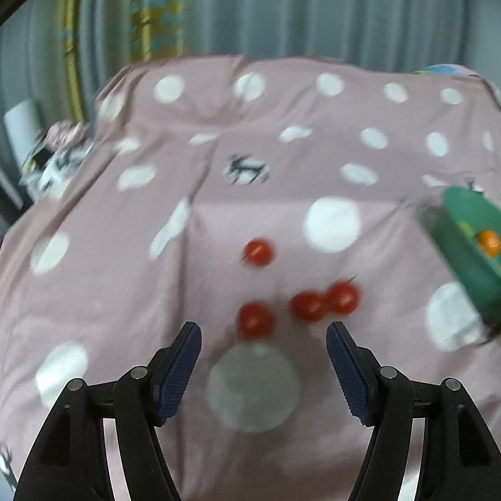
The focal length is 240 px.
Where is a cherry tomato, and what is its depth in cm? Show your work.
Location: (255, 322)
Edges: (236, 322), (275, 318)
Span in the image = √((275 − 236)² + (322 − 318)²) = 39 px
Real span ≈ 3.0 cm
Distance = focal length × real span / span in the image = 240 × 3.0 / 39 = 18.5 cm
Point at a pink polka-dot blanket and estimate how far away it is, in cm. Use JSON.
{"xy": [210, 155], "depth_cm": 39.0}
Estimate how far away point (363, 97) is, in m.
0.463
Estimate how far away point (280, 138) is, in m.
0.460
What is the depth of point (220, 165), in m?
0.366
